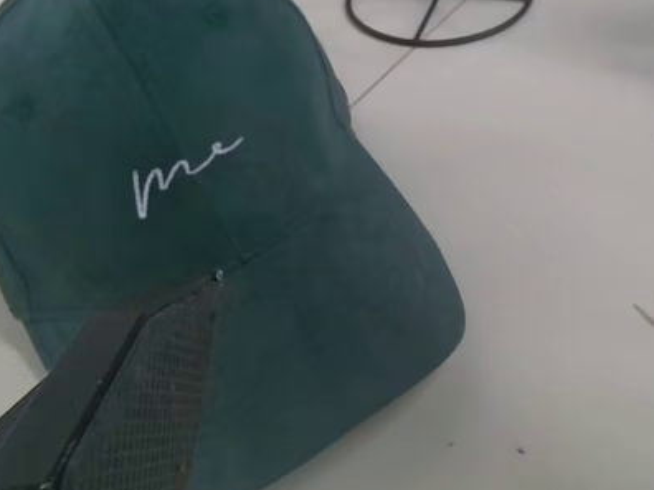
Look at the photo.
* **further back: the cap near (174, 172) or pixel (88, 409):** The cap near (174, 172).
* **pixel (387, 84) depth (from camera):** 336 mm.
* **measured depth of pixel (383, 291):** 215 mm.
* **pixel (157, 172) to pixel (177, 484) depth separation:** 107 mm.
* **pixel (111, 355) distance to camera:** 72 mm.
